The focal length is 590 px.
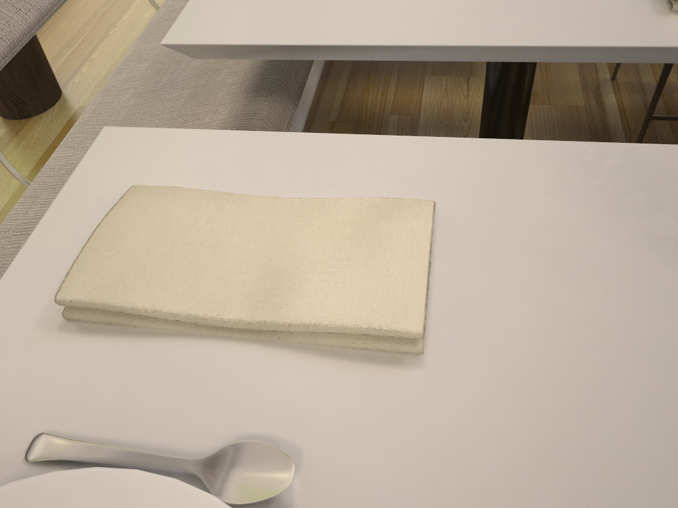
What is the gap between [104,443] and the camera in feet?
1.25

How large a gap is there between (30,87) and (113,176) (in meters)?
1.64

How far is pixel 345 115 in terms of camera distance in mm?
1838

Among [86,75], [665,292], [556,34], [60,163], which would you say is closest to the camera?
[665,292]

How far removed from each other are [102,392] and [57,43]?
2.30 metres

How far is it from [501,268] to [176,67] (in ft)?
3.28

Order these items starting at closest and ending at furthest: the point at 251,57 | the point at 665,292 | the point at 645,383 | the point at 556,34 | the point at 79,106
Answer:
the point at 645,383, the point at 665,292, the point at 556,34, the point at 251,57, the point at 79,106

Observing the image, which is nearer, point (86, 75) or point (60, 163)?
point (60, 163)

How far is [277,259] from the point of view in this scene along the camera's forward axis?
453mm

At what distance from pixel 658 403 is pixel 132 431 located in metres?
0.34

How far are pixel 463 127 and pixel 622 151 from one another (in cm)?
125

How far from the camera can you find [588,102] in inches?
69.6

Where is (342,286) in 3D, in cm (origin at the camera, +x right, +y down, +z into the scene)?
(0, 4, 42)

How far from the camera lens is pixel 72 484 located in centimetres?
33

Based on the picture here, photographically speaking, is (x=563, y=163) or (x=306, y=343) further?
(x=563, y=163)

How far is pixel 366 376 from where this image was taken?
40cm

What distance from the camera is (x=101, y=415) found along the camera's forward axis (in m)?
0.39

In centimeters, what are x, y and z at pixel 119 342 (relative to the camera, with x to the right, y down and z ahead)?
(-16, 8, 43)

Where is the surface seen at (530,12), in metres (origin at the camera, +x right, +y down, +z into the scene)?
(0.22, -0.26, 0.69)

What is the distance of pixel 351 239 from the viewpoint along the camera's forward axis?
45cm

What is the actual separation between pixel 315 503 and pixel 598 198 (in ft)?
1.07

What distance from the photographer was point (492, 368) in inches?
15.4

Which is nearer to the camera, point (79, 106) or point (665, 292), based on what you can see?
point (665, 292)
